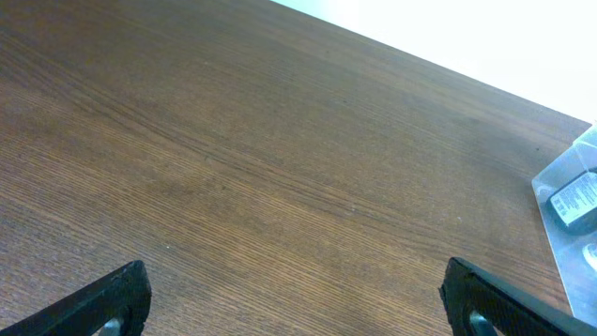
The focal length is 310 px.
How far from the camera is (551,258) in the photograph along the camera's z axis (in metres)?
0.306

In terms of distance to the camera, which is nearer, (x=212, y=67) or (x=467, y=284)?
(x=467, y=284)

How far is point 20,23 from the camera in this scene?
0.357m

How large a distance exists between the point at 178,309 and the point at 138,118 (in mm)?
193

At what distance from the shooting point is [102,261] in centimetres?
20.8

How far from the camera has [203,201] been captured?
0.258 metres

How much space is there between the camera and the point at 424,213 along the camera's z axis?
307 mm

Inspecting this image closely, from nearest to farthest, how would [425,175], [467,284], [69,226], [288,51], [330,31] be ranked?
[467,284] < [69,226] < [425,175] < [288,51] < [330,31]

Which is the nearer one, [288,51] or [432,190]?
[432,190]

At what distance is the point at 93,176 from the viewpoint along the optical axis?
9.78 inches

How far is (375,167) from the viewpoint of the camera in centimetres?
33.6

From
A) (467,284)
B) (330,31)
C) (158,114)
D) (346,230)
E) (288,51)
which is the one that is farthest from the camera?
(330,31)

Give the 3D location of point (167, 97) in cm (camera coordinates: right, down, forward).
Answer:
(-14.3, -7.8, 33.3)

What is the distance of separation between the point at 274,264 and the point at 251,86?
23.1cm

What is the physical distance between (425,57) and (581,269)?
41.5 centimetres

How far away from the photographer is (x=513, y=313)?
0.066 meters

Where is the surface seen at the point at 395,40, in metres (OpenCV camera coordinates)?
(0.179, -0.235, 0.559)

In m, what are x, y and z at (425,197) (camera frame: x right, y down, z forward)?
(0.135, 0.031, 0.322)

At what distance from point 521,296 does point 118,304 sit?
0.098 m

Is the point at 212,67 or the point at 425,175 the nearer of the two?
the point at 425,175

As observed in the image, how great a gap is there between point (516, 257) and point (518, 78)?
38.5 cm

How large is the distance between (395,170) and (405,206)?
4.9 cm

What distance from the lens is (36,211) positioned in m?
0.220
